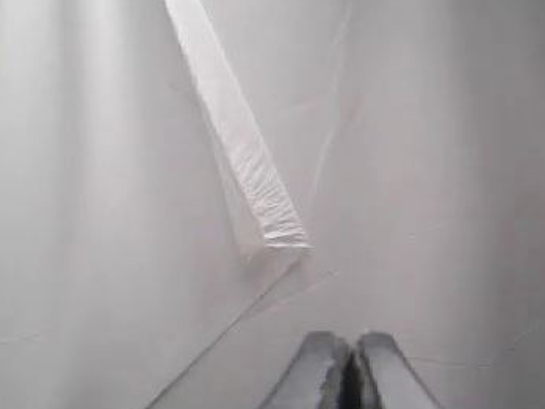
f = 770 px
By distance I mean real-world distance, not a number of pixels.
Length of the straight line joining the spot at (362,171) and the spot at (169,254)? 306 mm
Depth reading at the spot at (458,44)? 1113 mm
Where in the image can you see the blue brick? I can't find the blue brick in this picture.
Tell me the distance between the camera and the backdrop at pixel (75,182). 1117 mm
